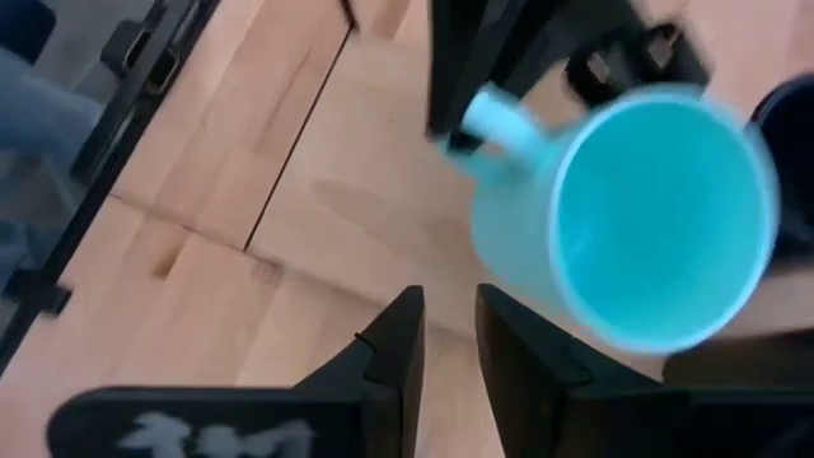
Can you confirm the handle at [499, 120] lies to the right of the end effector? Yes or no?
Yes.
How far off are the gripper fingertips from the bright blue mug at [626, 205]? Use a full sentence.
The bright blue mug at [626, 205] lies roughly 4.3 inches from the fingertips.
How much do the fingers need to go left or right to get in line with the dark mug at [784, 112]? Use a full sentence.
To be in line with the dark mug at [784, 112], the fingertips should slide 7.5 inches right.
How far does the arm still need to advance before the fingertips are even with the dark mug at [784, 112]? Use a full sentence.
To be level with the dark mug at [784, 112], the gripper must still advance 5.2 inches.
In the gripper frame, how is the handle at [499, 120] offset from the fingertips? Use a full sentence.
In the end effector's own frame, reaching the handle at [499, 120] takes a move of 0.8 inches right, 1.7 inches up and 1.8 inches forward.
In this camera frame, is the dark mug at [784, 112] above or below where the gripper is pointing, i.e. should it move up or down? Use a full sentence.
As shown by the wrist cam, the gripper reaches the dark mug at [784, 112] in aim by moving up.
